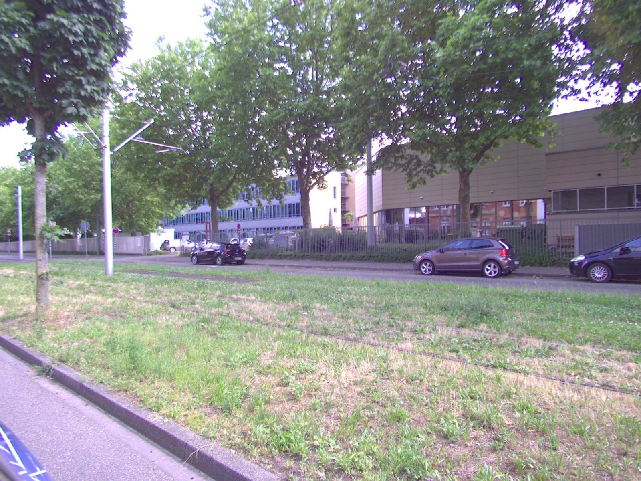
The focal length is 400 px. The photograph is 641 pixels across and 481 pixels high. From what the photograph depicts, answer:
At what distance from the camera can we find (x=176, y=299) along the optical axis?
983cm

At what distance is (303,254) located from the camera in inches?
1031

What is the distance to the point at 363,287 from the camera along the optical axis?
35.3 ft

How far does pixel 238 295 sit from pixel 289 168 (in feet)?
73.3

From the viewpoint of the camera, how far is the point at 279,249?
94.8 ft

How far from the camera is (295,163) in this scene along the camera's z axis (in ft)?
90.7

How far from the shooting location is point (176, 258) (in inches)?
1436

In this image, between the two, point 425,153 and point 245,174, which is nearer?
point 425,153

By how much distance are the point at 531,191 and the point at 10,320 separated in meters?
25.2

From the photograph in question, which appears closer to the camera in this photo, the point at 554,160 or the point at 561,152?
the point at 554,160

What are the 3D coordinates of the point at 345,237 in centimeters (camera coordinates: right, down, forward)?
(160, -17, 2508)

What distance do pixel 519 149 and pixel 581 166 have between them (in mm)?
6203

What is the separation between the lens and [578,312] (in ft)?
22.4

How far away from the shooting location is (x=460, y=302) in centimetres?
741

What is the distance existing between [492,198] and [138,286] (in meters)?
21.5

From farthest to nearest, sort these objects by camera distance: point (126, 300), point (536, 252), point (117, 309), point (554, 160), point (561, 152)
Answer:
point (561, 152), point (554, 160), point (536, 252), point (126, 300), point (117, 309)

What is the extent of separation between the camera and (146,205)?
139 ft

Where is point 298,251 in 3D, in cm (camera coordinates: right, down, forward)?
(-151, 73, 2679)

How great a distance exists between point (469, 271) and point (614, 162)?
9.51 meters

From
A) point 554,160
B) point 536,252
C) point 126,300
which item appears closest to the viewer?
point 126,300

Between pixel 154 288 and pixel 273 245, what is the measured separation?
1887cm

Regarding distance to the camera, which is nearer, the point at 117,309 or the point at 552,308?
the point at 552,308

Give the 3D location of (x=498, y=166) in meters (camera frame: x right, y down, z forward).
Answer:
(11.28, -4.57, 25.27)
